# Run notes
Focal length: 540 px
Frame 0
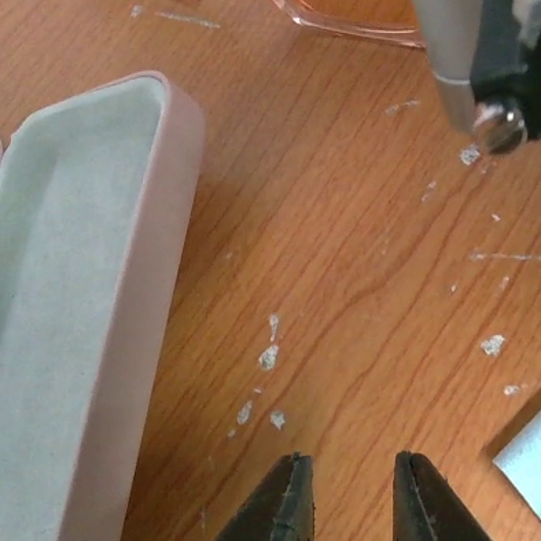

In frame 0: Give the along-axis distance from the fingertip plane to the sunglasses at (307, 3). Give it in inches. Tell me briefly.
I'd say 5.0 inches.
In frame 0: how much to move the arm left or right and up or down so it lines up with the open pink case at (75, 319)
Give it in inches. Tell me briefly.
Just 2.8 inches left and 0.3 inches up.
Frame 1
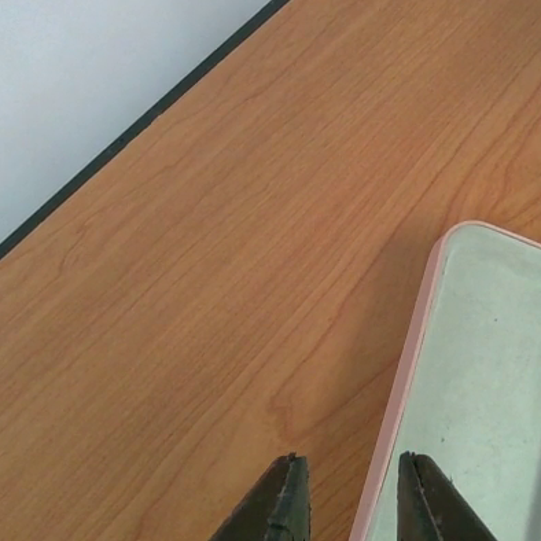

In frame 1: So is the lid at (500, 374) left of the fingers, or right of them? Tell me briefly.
It's right for the lid at (500, 374).
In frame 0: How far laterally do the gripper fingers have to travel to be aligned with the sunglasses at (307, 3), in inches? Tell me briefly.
It comes to 0.6 inches left.
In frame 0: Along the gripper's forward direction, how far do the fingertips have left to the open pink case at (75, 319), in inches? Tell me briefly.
1.9 inches ahead.
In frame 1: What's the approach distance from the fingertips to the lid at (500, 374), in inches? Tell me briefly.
3.8 inches ahead.
